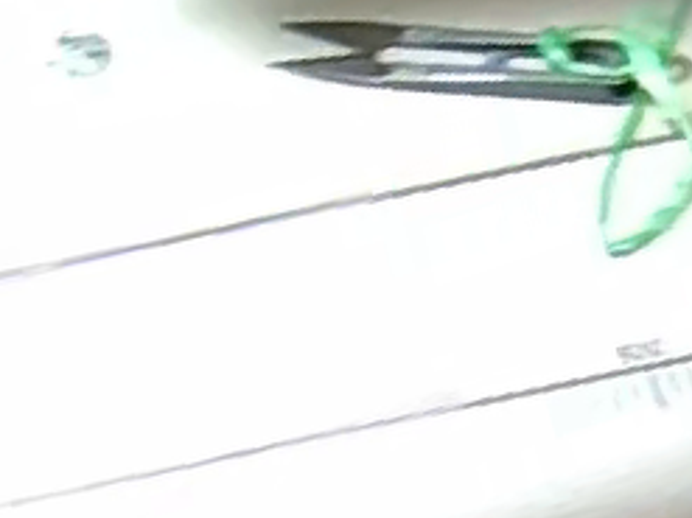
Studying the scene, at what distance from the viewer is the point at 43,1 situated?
0.456m

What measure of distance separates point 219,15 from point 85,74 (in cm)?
4.2

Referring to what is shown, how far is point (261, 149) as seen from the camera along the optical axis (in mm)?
426

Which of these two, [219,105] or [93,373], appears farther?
[219,105]

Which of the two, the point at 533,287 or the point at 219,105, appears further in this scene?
the point at 219,105

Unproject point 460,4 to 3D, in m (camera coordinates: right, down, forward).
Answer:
(0.033, -0.072, 0.441)

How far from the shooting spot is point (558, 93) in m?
0.418

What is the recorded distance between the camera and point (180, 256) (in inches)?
16.12

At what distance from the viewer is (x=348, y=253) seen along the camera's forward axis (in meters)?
0.406

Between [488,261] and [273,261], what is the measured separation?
0.184ft

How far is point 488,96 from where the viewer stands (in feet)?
1.381

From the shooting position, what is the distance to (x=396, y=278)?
0.396 m

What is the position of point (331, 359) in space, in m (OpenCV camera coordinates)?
(-0.003, 0.025, 0.387)

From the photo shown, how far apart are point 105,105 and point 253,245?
0.063 meters

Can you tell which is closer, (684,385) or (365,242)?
(684,385)

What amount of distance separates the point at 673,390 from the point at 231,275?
116 mm

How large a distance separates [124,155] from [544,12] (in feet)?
0.402

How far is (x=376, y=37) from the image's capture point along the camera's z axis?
438 millimetres

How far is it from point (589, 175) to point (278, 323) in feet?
0.292

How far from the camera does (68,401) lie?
38.0 cm

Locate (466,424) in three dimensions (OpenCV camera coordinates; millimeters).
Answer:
(29, 39, 375)
